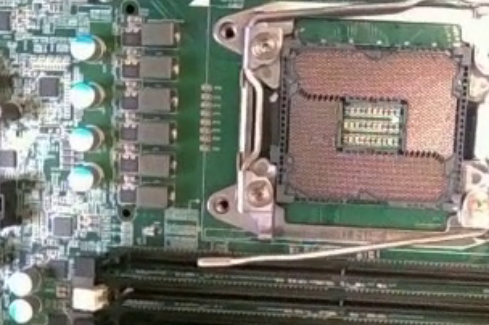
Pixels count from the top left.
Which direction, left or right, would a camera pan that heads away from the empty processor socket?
left
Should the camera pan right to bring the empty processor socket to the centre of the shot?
yes
